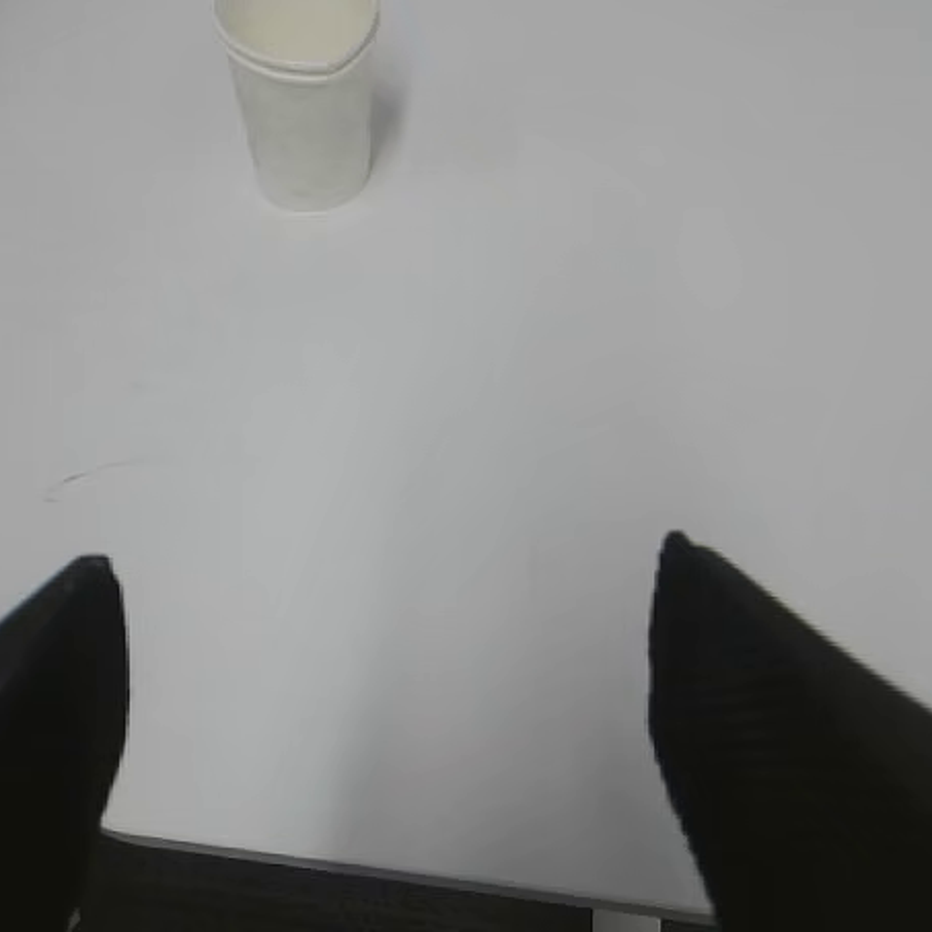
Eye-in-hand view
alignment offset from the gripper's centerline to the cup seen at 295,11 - left: 33 mm, then up: 45 mm
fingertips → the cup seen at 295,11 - 374 mm
